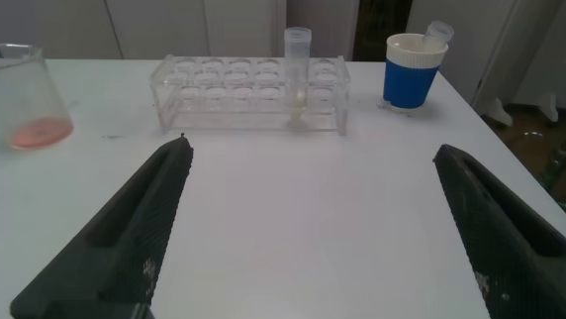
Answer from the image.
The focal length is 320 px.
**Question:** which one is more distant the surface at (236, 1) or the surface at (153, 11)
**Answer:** the surface at (153, 11)

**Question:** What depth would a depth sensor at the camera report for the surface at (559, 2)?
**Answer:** approx. 1473 millimetres

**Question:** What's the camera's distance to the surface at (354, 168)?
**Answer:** approx. 361 millimetres

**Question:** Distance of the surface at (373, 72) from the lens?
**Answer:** approx. 564 millimetres

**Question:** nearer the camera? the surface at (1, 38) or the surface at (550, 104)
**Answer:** the surface at (1, 38)

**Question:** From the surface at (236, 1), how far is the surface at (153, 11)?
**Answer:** approx. 406 millimetres

